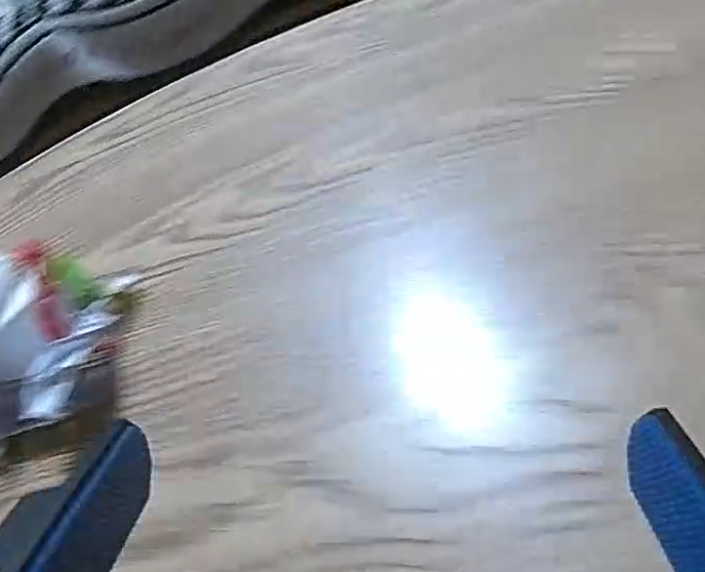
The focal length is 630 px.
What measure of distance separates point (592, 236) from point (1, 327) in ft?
1.04

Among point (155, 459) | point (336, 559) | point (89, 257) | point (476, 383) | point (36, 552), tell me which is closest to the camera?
point (36, 552)

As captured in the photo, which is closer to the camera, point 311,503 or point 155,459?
point 311,503

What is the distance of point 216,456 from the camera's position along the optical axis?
26.8 centimetres

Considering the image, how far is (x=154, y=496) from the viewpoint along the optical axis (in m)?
0.27

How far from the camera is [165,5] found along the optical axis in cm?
83.5

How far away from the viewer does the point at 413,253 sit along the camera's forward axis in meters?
0.30

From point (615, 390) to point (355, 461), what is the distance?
10.5cm

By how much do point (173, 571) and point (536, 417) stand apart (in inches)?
6.37

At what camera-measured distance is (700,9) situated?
345mm

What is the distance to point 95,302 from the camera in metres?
0.34

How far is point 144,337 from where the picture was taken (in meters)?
0.33

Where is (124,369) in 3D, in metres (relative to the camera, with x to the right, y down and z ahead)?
(-0.122, 0.045, 0.320)

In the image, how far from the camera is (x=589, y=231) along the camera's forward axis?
0.27 metres

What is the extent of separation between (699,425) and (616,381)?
0.04 m

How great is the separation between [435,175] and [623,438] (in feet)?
0.57

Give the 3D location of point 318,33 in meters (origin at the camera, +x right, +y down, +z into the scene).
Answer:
(-0.029, -0.203, 0.477)

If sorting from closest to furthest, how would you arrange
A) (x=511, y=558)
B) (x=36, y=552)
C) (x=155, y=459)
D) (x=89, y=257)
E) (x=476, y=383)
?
(x=36, y=552) → (x=511, y=558) → (x=476, y=383) → (x=155, y=459) → (x=89, y=257)

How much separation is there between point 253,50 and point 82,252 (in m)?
0.22

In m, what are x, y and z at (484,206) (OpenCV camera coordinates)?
(0.065, -0.039, 0.304)

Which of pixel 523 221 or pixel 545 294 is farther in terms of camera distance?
pixel 523 221

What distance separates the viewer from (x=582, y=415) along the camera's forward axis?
222mm

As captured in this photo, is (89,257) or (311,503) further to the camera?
(89,257)
